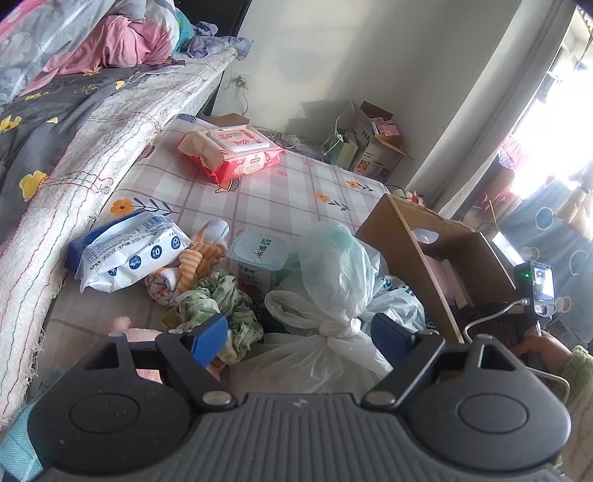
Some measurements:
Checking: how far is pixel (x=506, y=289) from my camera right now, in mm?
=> 417 millimeters from the camera.
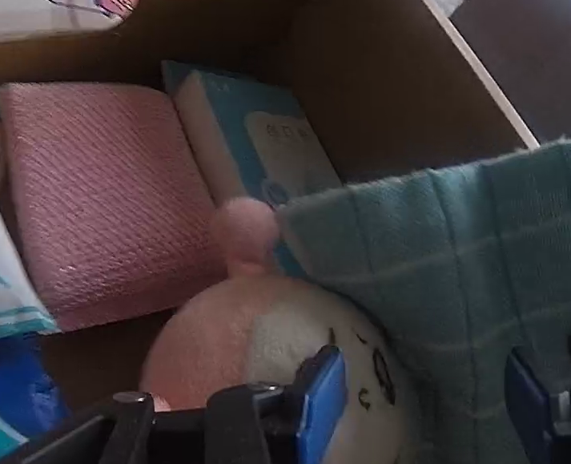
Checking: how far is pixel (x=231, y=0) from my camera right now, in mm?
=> 258 millimeters from the camera.
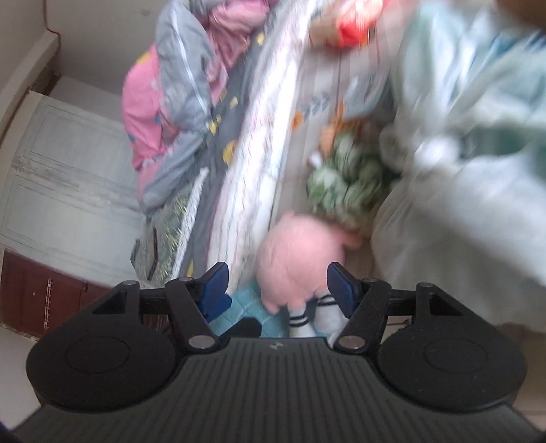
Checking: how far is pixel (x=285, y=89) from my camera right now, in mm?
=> 451 millimeters from the camera.
